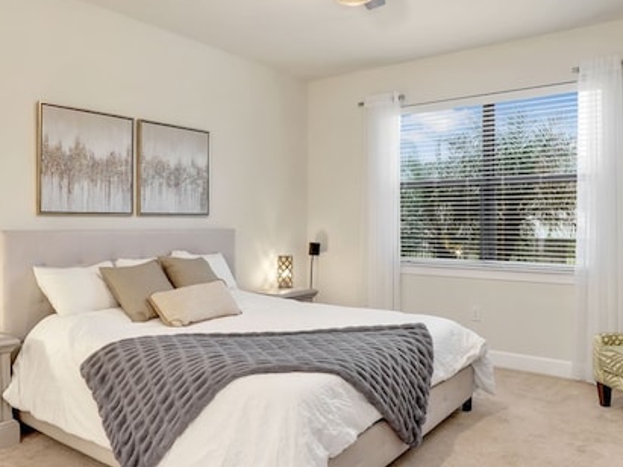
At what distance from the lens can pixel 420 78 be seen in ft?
16.4

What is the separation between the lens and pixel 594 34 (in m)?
4.22

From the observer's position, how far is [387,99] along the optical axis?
16.6 feet

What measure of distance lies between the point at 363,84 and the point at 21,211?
342 centimetres

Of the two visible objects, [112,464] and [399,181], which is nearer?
[112,464]

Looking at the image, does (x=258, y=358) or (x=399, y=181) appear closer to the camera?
(x=258, y=358)

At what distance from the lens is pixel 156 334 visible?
270 cm

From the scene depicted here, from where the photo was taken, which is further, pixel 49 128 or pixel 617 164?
pixel 617 164

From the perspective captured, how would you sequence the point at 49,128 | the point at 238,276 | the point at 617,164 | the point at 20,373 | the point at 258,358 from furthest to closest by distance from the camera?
the point at 238,276 → the point at 617,164 → the point at 49,128 → the point at 20,373 → the point at 258,358

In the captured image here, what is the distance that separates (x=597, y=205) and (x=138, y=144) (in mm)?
3431

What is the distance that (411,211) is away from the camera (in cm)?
517

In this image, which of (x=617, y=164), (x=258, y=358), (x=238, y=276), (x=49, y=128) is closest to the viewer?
(x=258, y=358)

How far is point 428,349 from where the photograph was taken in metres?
2.87

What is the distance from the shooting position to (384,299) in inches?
200

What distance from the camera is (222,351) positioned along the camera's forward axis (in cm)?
239

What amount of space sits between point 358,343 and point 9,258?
2.07m

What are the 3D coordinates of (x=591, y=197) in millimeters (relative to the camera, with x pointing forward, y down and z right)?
(4163, -268, 2072)

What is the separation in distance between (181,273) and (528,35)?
331cm

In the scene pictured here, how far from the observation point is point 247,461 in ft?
6.15

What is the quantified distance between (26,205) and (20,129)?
0.47m

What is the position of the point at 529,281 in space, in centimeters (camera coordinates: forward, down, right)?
(454, 39, 177)

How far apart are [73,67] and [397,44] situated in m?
2.60

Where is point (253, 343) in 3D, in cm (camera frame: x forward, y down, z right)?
(258, 53, -29)
